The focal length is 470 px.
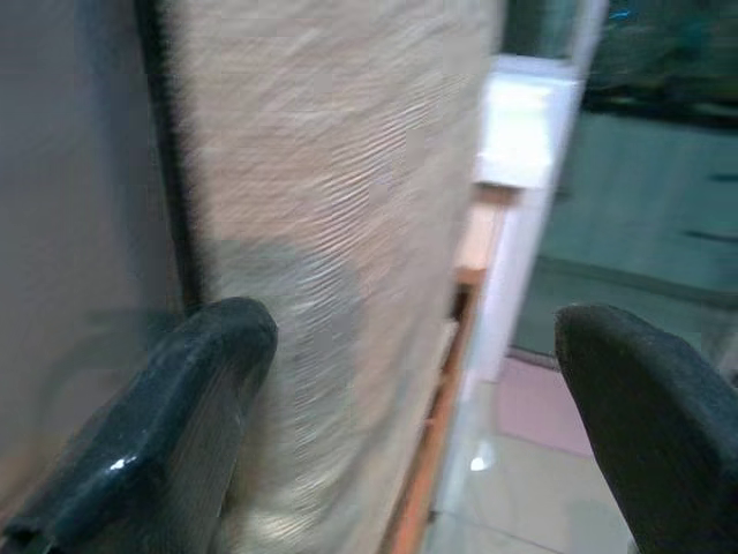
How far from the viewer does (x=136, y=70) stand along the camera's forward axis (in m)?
0.089

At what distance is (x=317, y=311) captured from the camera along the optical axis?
0.406ft

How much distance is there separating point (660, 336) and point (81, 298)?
13.2 centimetres

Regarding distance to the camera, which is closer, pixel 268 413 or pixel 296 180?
pixel 296 180

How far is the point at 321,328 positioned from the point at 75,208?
6.6cm

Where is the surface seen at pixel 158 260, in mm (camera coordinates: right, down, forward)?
(-52, -5, 108)

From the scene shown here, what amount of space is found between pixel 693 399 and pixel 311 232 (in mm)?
83

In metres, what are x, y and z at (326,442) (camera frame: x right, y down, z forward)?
(-0.017, 0.054, 0.156)

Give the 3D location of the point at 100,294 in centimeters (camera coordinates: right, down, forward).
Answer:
(-7.1, 0.4, 11.7)

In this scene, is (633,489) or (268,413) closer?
(633,489)

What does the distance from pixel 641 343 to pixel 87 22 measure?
0.115m

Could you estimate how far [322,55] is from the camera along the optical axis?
101 millimetres

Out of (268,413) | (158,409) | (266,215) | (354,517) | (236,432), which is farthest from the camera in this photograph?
(354,517)

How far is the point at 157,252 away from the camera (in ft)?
0.352

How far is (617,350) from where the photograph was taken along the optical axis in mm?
80

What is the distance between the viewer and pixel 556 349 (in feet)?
0.336

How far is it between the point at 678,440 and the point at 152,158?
0.347 ft

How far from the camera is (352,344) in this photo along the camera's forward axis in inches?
5.81

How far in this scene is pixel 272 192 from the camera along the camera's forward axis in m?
0.105

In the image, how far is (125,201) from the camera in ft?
0.336

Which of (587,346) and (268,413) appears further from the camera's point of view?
(268,413)

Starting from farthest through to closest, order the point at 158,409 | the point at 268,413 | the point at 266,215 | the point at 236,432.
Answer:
the point at 268,413 > the point at 266,215 > the point at 236,432 > the point at 158,409
